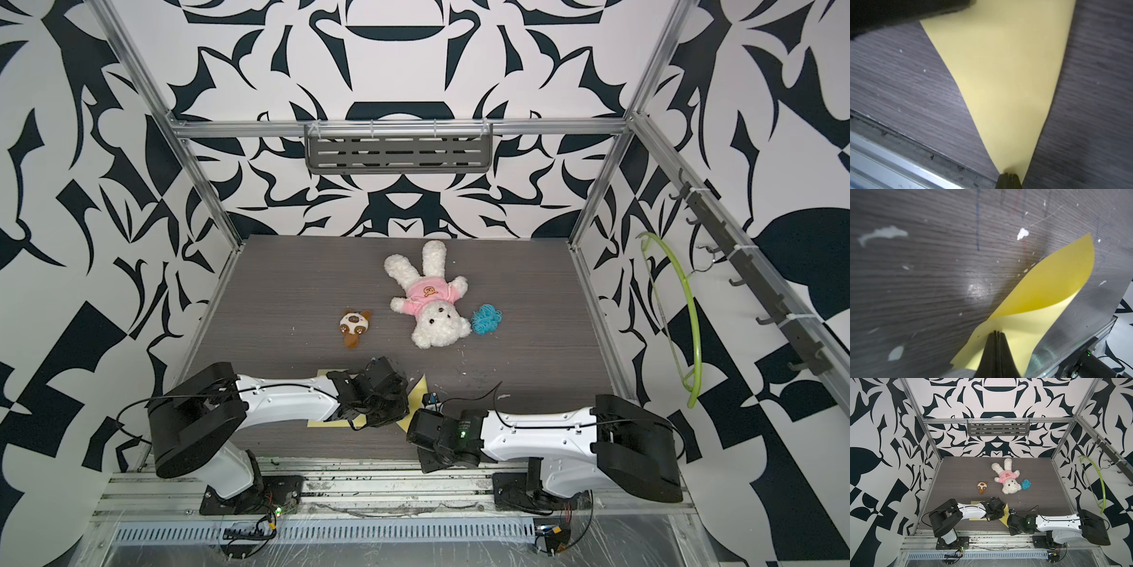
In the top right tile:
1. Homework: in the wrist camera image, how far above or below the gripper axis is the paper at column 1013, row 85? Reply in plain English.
Just 6.0 centimeters up.
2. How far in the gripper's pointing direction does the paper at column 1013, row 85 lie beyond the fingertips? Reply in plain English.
I'd say 1.3 centimeters.
